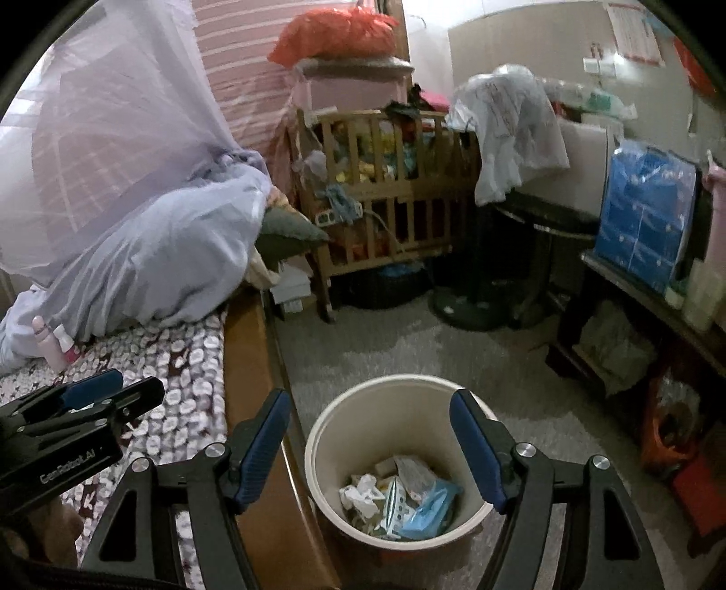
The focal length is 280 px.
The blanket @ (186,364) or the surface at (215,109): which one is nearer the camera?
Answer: The blanket @ (186,364).
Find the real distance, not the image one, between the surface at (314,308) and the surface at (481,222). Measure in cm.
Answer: ~79.7 cm.
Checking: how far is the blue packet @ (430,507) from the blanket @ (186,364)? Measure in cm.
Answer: ~45.6 cm.
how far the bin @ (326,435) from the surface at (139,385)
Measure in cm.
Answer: ~28.9 cm.
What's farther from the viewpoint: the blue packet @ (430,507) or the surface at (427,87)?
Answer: The surface at (427,87).
